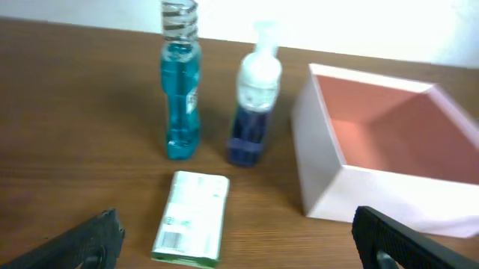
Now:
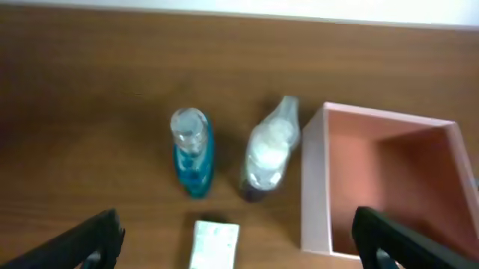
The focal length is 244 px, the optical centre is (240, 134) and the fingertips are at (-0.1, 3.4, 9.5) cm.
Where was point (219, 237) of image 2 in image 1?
[204, 187]
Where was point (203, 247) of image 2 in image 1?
[184, 195]
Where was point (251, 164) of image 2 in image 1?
[242, 86]
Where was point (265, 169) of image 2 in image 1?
[258, 87]
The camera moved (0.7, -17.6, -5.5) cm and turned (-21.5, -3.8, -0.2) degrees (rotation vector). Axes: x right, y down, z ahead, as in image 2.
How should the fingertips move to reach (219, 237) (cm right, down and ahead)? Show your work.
Same point in image 1: (204, 187)
Lens distortion: small
Without the rotation = (204, 187) rotated by (21.5, 3.8, 0.2) degrees = (221, 94)
Shift in y = 94 − 237 = -143 px
Pixels from centre = 94 − 134 = -40 px
Depth = (focal length × move down − pixels from centre × move ahead) ÷ shift = (244 × (-17.6) − (-40) × (-5.5)) ÷ (-143) = (-4294.4 − 220) ÷ (-143) = -4514.4 ÷ (-143) = 31.6 cm
Right of the camera = (x − centre x) × depth ÷ focal length = (219 − 240) × 31.6 ÷ 244 = -2.7 cm
Down from the camera = (y − centre y) × depth ÷ focal length = (237 − 134) × 31.6 ÷ 244 = 13.3 cm
From the fingertips = (right, down, depth) − fingertips = (-2.7, 13.3, 31.6) − (-0.1, 3.4, 9.5) = (-2.6, 9.9, 22.1) cm
If I closed now, would that point be between the fingertips? no
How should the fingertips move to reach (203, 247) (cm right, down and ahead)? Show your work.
Same point in image 1: (184, 195)
Lens distortion: small
Without the rotation = (184, 195) rotated by (21.5, 3.8, 0.2) degrees = (202, 102)
Shift in y = 102 − 247 = -145 px
Pixels from centre = 102 − 134 = -32 px
Depth = (focal length × move down − pixels from centre × move ahead) ÷ shift = (244 × (-17.6) − (-32) × (-5.5)) ÷ (-145) = (-4294.4 − 176) ÷ (-145) = -4470.4 ÷ (-145) = 30.8 cm
Right of the camera = (x − centre x) × depth ÷ focal length = (203 − 240) × 30.8 ÷ 244 = -4.7 cm
Down from the camera = (y − centre y) × depth ÷ focal length = (247 − 134) × 30.8 ÷ 244 = 14.3 cm
From the fingertips = (right, down, depth) − fingertips = (-4.7, 14.3, 30.8) − (-0.1, 3.4, 9.5) = (-4.6, 10.9, 21.3) cm
If I closed now, would that point be between the fingertips? no
